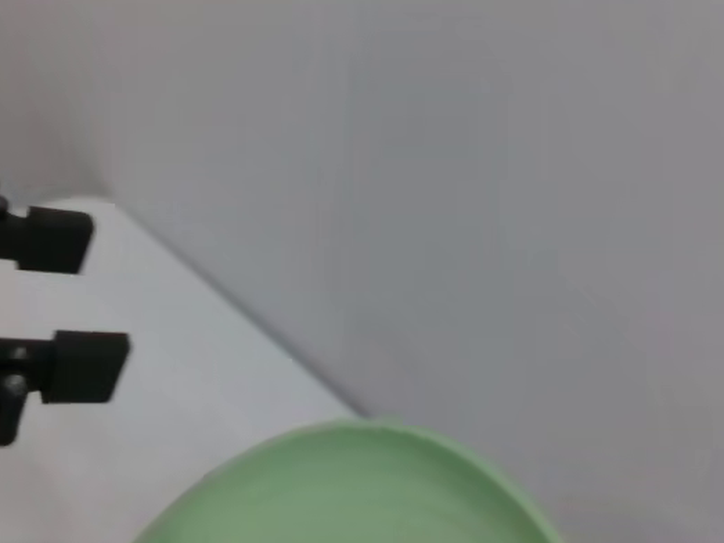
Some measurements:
Give me the range from the camera to the spot at (577, 391). Tell me briefly.
=> Approximately 431 millimetres.
the depth at the spot at (220, 71)? Tell me briefly.
=> It's roughly 535 millimetres from the lens.
The spot at (96, 110): more than 380 millimetres from the lens or not? (Y/N)
=> Y.
